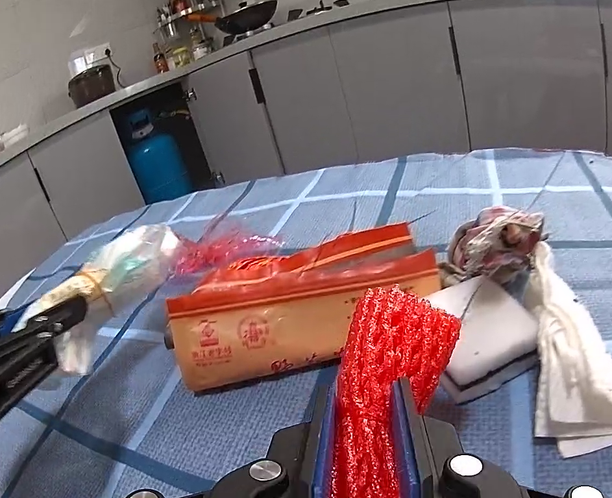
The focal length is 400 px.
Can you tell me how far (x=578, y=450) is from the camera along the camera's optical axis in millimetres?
123

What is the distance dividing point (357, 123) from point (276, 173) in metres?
0.493

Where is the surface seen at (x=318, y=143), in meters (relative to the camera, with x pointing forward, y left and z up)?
(1.503, -0.041, 0.406)

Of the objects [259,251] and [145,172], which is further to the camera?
[145,172]

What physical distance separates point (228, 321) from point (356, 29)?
1210mm

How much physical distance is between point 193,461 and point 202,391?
52 mm

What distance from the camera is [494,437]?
149 millimetres

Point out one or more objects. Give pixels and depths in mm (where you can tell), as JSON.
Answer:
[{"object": "crumpled rag", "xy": [500, 237], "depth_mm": 184}, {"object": "white sponge", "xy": [487, 334], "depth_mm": 170}, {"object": "orange pouch", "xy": [298, 321], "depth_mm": 218}, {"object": "white cloth", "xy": [577, 386], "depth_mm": 123}, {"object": "red foam net", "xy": [396, 334]}]

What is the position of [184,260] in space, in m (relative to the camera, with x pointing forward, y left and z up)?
(0.355, 0.111, -0.009)

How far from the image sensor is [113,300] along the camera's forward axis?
0.257 metres

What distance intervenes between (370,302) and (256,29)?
1.772 m

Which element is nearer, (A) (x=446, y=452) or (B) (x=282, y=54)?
(A) (x=446, y=452)

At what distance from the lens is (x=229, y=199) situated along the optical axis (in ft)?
1.732

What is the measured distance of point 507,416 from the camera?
15.6 cm

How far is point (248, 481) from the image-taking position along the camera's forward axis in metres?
0.070

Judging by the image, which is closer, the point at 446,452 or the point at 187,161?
the point at 446,452

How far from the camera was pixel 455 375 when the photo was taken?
16.4cm

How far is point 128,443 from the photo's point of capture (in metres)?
0.207
